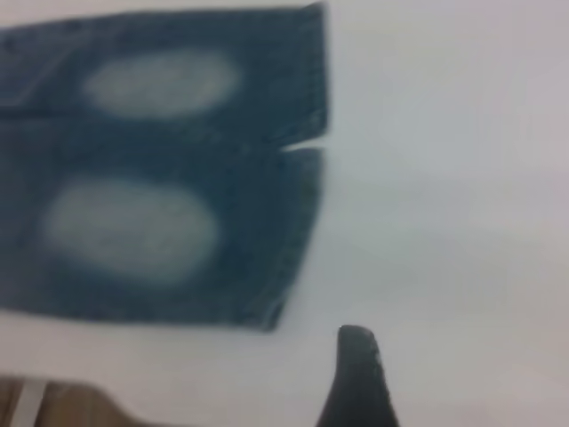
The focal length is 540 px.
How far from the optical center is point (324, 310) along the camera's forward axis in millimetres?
421

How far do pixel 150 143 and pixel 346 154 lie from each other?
0.637ft

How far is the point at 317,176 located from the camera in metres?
0.480

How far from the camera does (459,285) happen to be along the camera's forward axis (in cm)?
41.0

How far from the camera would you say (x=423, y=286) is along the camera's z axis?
41.5 centimetres

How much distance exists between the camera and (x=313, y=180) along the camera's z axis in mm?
479

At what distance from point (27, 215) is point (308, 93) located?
11.52 inches

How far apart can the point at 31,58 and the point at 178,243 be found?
0.327m

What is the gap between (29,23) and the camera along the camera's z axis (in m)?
0.661

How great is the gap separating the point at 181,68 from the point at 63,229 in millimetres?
210

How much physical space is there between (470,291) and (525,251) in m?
0.053

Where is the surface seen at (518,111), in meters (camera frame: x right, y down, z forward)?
(0.206, -0.092, 0.471)

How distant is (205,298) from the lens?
44.4 centimetres

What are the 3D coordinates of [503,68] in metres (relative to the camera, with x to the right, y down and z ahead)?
(0.204, -0.136, 0.497)

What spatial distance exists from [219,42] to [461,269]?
1.154ft

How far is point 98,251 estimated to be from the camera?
48.5cm

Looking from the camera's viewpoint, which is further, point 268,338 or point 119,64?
point 119,64

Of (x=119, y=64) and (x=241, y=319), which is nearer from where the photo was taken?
(x=241, y=319)

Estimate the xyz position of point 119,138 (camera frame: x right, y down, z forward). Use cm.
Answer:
(-16.1, -8.0, 54.5)

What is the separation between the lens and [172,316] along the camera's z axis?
1.451 ft
